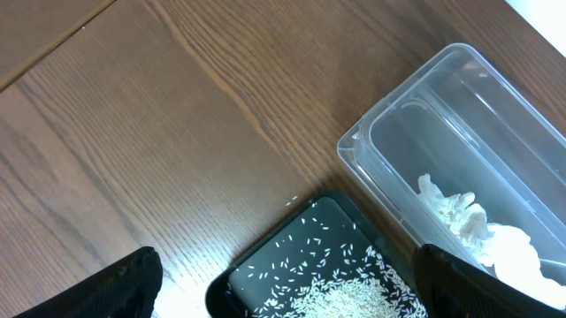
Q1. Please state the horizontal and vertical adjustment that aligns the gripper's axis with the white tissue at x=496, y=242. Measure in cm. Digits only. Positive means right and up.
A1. [22.2, -13.6]

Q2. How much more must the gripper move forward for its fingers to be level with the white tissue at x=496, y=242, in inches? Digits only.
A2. 6.3

